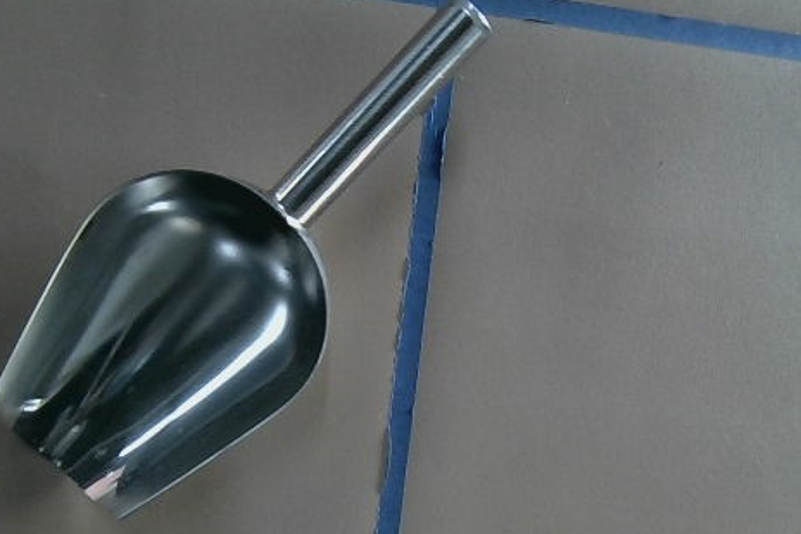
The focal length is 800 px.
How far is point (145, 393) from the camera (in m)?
0.309
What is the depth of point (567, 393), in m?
0.343
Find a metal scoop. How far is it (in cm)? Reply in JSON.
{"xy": [175, 329], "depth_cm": 30.3}
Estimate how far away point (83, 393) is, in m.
0.308
